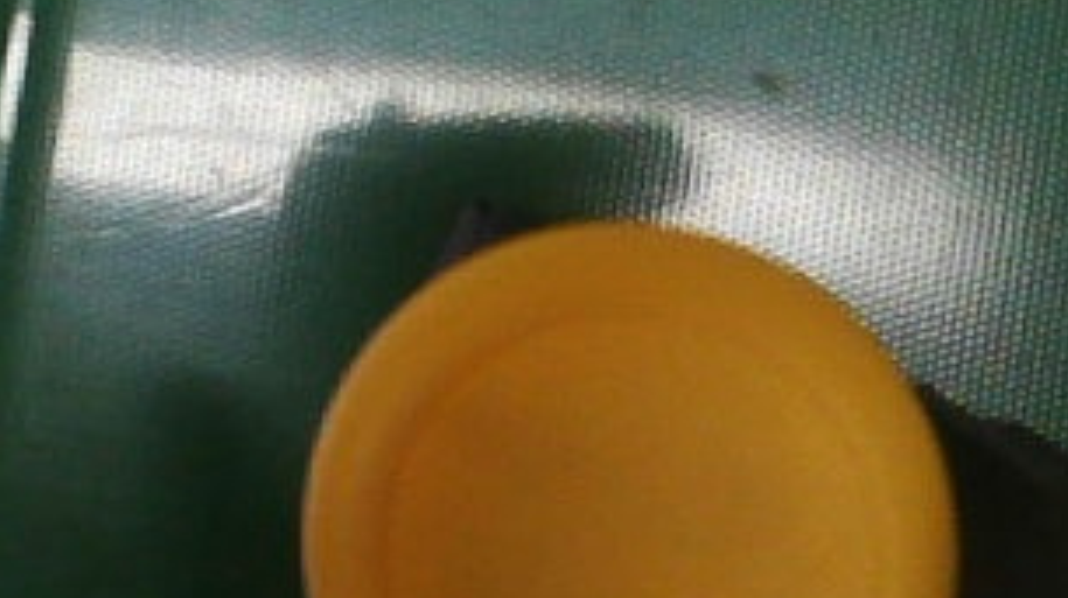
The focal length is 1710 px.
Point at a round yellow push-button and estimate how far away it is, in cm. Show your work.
Position in the image: (632, 536)
Endpoints: (306, 550), (954, 550)
Size in pixels = 954 − 306 = 648 px
Actual size ≈ 4.2 cm
Depth = focal length × actual size / size in pixels = 1710 × 4.2 / 648 = 11.1 cm
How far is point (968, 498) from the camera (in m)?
0.11
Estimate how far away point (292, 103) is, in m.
0.18
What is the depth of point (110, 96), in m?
0.18
